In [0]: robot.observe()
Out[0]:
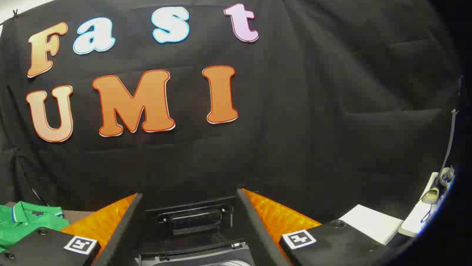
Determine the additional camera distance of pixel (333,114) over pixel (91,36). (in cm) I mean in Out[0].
33.2
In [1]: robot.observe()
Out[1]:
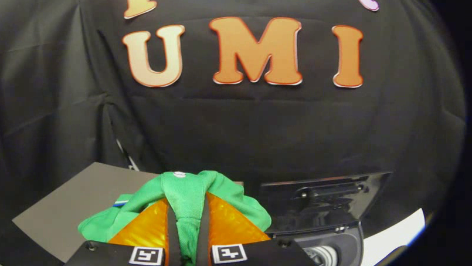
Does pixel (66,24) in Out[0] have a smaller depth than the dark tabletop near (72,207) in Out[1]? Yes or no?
No
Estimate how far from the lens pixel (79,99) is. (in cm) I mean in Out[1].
73.9
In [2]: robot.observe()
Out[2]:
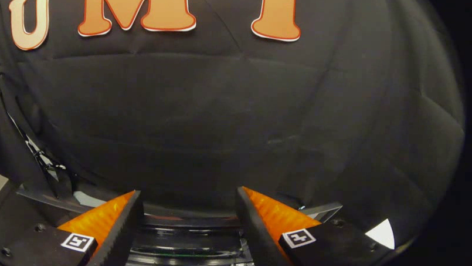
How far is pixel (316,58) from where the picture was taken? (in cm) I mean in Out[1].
71.9
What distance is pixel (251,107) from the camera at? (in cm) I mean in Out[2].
64.4
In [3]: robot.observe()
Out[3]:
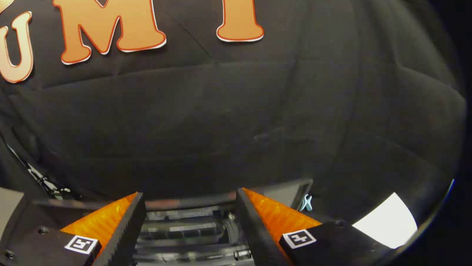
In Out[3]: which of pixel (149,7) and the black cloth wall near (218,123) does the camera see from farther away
black cloth wall near (218,123)
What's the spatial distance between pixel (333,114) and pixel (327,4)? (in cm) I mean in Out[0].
75.6
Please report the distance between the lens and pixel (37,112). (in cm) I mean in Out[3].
48.9
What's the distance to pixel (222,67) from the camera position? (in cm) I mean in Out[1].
78.8
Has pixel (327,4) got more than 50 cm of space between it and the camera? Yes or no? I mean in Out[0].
Yes
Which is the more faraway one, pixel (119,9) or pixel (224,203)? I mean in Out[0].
pixel (119,9)
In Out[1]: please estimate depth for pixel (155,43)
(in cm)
75.8
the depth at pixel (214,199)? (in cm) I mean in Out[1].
12.9
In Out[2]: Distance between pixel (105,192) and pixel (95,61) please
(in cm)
103.1
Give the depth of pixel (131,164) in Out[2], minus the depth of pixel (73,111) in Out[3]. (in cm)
23.2
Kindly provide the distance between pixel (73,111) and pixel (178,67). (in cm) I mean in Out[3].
46.4
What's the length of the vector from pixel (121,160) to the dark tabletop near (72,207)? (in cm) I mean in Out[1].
94.7
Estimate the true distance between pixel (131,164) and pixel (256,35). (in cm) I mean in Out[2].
78.6
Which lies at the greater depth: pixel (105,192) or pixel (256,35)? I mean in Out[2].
pixel (105,192)
